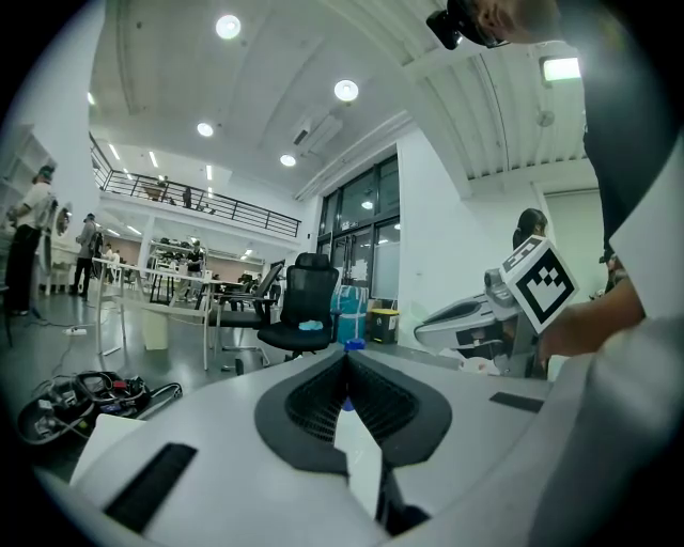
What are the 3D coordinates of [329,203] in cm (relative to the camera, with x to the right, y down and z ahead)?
(-50.0, -253.5, 566.2)

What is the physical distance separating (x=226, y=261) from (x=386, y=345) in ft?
22.844

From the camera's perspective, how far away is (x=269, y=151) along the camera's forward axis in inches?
176.71

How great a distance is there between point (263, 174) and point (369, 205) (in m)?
4.398

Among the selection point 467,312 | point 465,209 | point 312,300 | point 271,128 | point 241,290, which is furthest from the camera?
point 271,128

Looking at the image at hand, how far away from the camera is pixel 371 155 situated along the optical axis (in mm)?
3829

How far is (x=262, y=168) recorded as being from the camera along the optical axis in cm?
504.3

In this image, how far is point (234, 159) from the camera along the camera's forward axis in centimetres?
442.8

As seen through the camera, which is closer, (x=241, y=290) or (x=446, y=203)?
(x=446, y=203)

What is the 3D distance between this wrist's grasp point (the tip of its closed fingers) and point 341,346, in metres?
2.263

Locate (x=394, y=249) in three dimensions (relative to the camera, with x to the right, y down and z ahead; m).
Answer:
(1.116, -0.492, 3.378)

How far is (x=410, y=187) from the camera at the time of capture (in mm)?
2843

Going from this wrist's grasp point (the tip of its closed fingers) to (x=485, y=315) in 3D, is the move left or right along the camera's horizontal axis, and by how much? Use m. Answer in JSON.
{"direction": "right", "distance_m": 0.147}

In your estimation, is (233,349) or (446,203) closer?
(233,349)

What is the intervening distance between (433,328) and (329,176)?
593.8cm

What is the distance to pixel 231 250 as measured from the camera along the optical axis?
19.782ft

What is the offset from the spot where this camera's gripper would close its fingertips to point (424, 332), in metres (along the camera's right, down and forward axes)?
(0.093, 0.022, 0.070)

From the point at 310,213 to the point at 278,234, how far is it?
1.464 m

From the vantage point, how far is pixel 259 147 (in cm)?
429.7

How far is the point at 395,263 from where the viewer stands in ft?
10.815

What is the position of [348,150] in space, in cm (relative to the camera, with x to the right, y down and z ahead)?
(16.0, -345.9, 392.3)

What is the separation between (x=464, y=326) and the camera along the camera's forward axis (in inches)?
5.75

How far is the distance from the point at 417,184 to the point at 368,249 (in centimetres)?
183.3

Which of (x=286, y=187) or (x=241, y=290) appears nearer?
(x=241, y=290)

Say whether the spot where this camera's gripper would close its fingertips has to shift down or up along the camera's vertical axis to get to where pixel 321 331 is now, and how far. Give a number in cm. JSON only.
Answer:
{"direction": "down", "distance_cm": 39.6}

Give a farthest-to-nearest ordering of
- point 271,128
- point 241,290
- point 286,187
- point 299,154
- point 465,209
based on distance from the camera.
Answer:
point 286,187 → point 299,154 → point 271,128 → point 241,290 → point 465,209

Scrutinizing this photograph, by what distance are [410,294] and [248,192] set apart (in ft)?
20.591
